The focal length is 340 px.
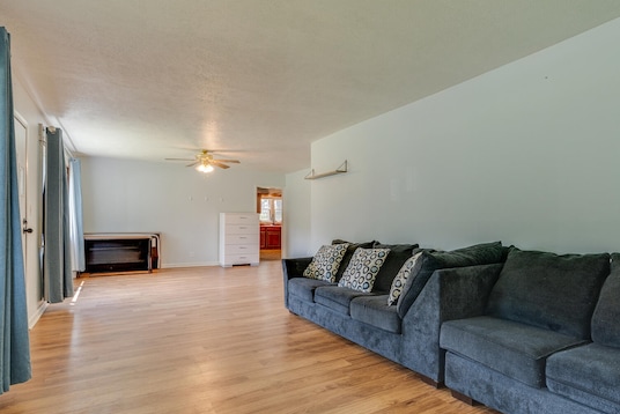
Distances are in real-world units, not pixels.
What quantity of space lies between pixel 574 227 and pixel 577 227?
21 mm

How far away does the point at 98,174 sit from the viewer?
7.35 meters

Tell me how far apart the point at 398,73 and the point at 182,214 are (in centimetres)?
653

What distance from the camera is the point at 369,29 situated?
2.35 m

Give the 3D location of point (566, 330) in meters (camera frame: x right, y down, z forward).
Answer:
(1.51, 0.73, 1.95)

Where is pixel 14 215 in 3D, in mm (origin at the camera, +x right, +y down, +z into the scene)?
(-1782, 55, 2070)

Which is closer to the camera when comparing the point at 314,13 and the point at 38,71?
the point at 314,13

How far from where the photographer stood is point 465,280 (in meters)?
2.31

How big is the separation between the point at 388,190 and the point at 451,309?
198 centimetres

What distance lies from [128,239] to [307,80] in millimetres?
5852

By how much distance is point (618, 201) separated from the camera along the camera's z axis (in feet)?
7.15

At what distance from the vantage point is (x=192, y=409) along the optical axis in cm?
198

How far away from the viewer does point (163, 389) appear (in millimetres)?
2232

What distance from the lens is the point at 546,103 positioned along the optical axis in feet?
8.48

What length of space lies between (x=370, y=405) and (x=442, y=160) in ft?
7.72

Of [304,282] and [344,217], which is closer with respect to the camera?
[304,282]

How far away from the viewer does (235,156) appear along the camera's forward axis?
696 centimetres

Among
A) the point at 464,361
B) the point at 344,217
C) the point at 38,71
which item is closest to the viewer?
the point at 464,361

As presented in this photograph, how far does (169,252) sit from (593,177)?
7.80 m

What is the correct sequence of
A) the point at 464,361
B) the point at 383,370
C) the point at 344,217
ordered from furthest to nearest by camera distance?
1. the point at 344,217
2. the point at 383,370
3. the point at 464,361

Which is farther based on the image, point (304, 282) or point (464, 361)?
point (304, 282)

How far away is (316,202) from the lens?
18.1 feet

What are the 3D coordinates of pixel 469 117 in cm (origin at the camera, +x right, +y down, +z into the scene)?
(147, -83, 315)
